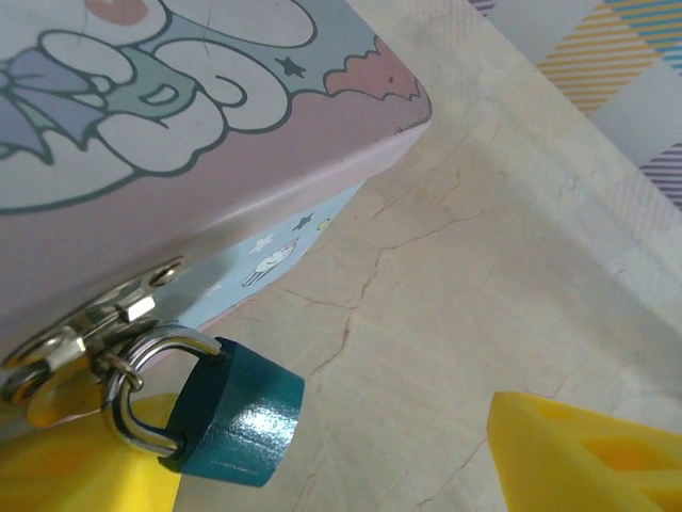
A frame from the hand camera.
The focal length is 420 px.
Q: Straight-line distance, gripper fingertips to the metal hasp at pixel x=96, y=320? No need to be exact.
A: 6 centimeters.
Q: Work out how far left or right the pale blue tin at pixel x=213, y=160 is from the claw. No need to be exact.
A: Left: 2 centimeters.
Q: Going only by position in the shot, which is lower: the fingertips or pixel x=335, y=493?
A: Pixel x=335, y=493.
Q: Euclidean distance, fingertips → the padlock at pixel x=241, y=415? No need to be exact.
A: 3 centimeters.
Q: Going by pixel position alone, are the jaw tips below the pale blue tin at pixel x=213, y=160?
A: Yes.
